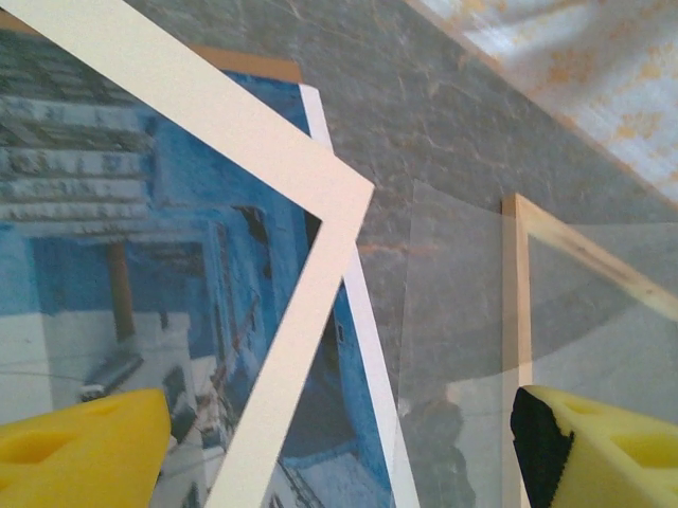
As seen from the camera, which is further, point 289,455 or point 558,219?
point 558,219

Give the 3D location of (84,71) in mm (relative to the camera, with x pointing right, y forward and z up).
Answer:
(-125, 207, 92)

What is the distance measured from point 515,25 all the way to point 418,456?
423mm

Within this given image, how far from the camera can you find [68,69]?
203mm

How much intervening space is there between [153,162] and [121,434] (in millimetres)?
167

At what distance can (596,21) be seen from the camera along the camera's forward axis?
0.414 meters

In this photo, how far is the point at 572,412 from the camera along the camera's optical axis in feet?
0.249

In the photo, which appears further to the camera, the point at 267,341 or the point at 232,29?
the point at 232,29

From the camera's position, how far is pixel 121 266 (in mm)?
190

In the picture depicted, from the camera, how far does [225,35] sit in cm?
26.3

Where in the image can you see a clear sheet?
(456,297)

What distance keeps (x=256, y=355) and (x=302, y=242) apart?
7.0 centimetres

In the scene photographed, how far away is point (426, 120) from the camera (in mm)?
351

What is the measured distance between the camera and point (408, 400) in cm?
25.5

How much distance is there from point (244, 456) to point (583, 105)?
1.780ft

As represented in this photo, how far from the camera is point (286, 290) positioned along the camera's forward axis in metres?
0.231

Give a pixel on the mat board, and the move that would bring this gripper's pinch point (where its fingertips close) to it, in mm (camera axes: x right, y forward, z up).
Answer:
(213, 106), offset (-71, 148, 121)

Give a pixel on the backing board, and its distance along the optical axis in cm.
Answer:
[249, 62], 26.6 cm

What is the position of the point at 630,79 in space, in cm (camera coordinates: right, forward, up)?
(33.8, 46.9, 19.9)
